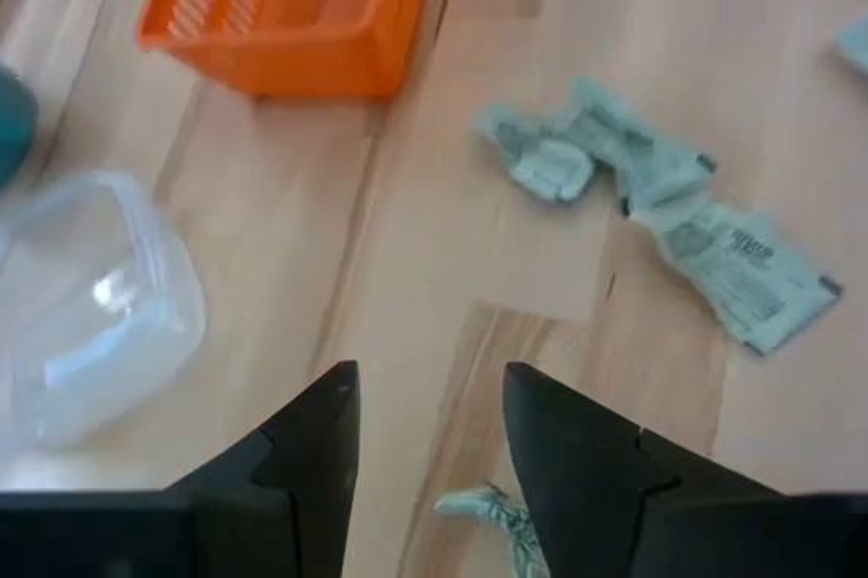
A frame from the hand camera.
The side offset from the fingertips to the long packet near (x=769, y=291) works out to 11.0 centimeters right.
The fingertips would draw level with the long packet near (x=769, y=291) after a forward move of 5.6 centimeters.
